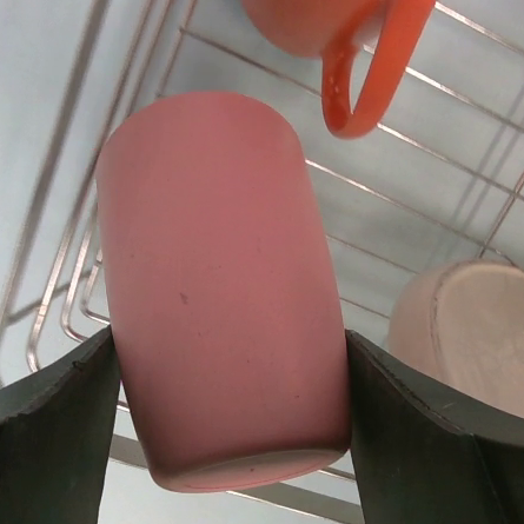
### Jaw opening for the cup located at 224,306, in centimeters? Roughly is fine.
6 centimeters

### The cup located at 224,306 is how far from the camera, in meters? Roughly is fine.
0.11 meters

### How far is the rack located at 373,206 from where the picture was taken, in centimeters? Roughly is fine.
27 centimeters

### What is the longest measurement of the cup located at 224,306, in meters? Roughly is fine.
0.11 meters

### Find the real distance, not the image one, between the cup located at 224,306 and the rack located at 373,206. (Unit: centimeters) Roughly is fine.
18 centimeters

